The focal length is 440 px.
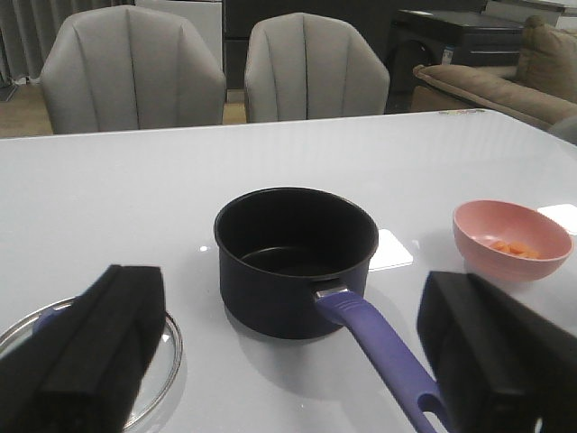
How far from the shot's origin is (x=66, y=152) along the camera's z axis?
785mm

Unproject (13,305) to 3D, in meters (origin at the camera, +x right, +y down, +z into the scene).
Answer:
(-0.283, 0.112, 0.458)

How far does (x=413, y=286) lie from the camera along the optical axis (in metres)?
0.517

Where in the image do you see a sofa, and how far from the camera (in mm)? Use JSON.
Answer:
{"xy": [506, 82], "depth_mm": 1642}

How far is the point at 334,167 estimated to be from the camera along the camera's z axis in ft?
2.619

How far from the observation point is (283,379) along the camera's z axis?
39.7 cm

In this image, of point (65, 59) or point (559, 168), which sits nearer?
point (559, 168)

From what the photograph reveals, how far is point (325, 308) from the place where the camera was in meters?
0.368

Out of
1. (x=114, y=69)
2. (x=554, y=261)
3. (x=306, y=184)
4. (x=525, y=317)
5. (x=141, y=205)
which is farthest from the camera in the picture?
(x=114, y=69)

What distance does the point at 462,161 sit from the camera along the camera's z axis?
2.798 ft

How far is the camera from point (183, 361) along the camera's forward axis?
0.408m

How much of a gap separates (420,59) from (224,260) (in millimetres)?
2061

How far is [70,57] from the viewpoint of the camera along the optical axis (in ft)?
3.903

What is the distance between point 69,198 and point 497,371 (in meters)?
0.674

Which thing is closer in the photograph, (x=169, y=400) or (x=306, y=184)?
(x=169, y=400)

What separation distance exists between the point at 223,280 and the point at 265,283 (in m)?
0.072

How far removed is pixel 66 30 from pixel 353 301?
1195 mm

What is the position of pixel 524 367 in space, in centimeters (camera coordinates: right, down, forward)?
(4.0, 2.9, 7.6)
